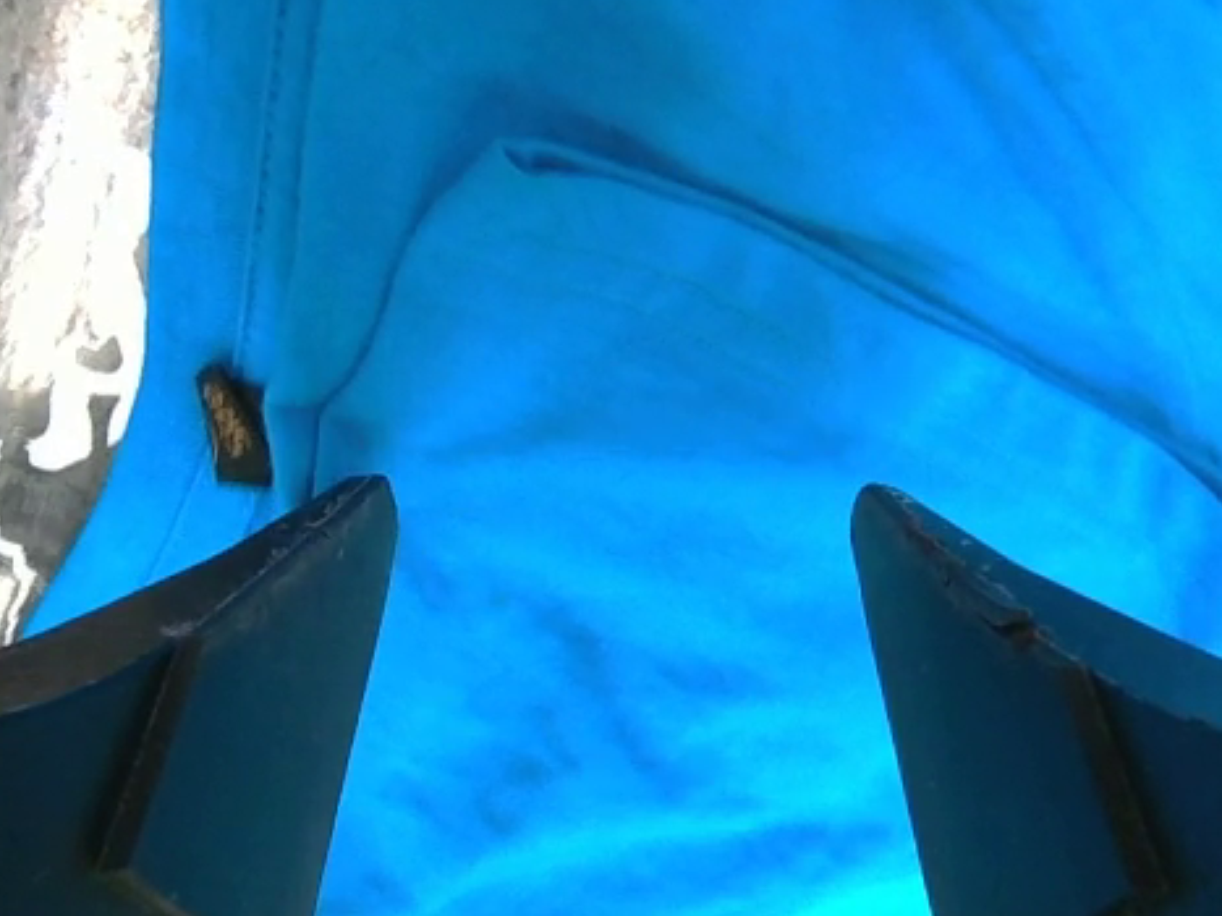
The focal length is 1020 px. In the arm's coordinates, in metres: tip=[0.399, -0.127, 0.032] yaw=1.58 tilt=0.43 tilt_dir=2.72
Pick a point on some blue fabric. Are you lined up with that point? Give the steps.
Blue fabric: at (697, 137)
Where the gripper would land: (605, 455)
Error right in the picture ≈ 0.012 m
Error up in the picture ≈ 0.051 m
Picture right, in the arm's axes = (cos(yaw), sin(yaw)) = (cos(1.58), sin(1.58)) = (-0.009, 1.000)
Picture up, in the arm's axes = (-sin(yaw), cos(yaw)) = (-1.000, -0.009)
Move = error right · picture right + error up · picture up = 0.012 · (-0.009, 1.000) + 0.051 · (-1.000, -0.009) = (-0.051, 0.012) m
New position = tip + move = (0.399, -0.127) + (-0.051, 0.012) = (0.348, -0.115) m
Distance to move = √((-0.051)² + 0.012²) = 0.052 m
Lined up (within 0.02 m)? 0.052 ≥ 0.02, so no
